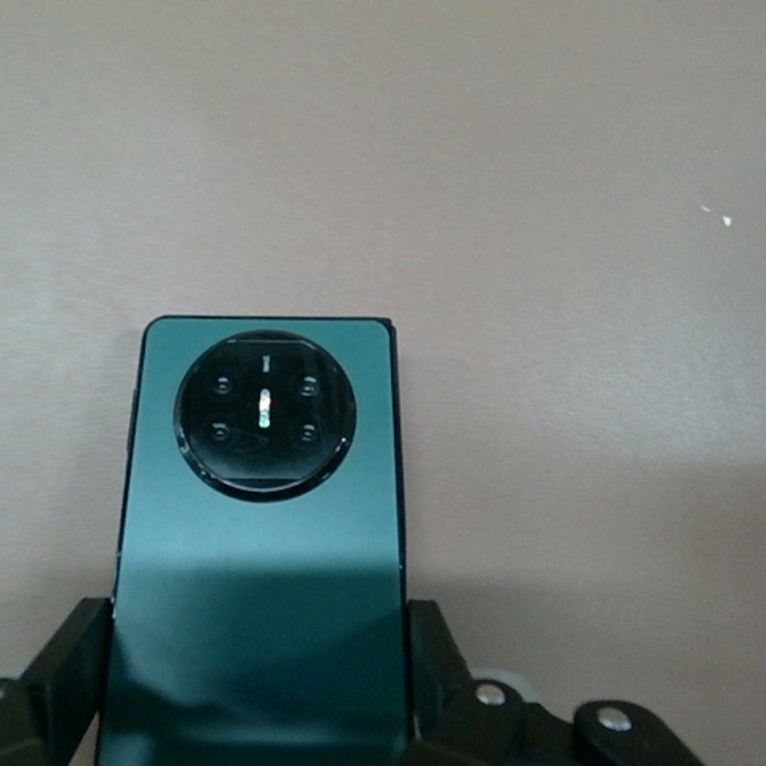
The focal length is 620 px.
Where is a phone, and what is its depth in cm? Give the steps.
Position in the image: (262, 631)
Edge pixels: (120, 540), (402, 540)
Apparent size = 402 − 120 = 282 px
Actual size ≈ 6.5 cm
Distance from the camera = focal length × actual size ÷ apparent size = 620 × 6.5 ÷ 282 = 14.3 cm
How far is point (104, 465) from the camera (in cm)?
18.1
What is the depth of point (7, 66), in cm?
19.1
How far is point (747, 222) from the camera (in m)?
0.219
